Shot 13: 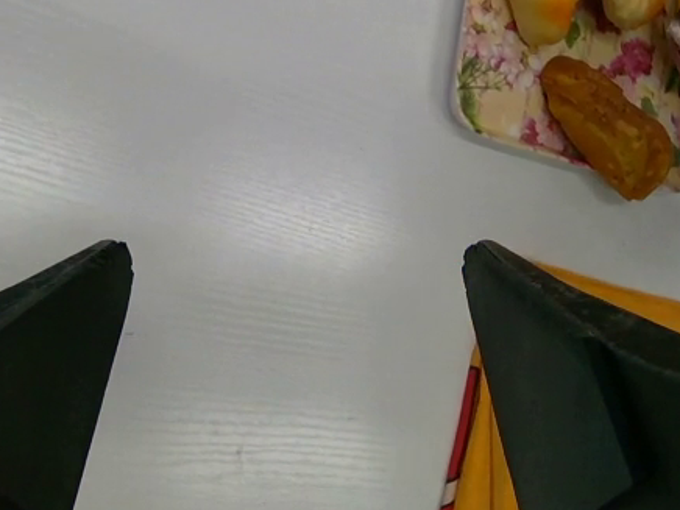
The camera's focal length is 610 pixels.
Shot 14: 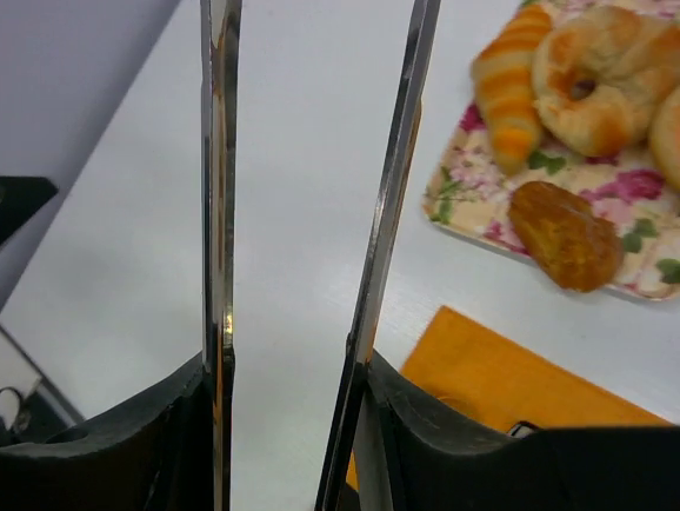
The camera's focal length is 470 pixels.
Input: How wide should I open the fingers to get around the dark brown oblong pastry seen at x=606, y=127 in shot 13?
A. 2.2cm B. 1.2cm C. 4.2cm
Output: C
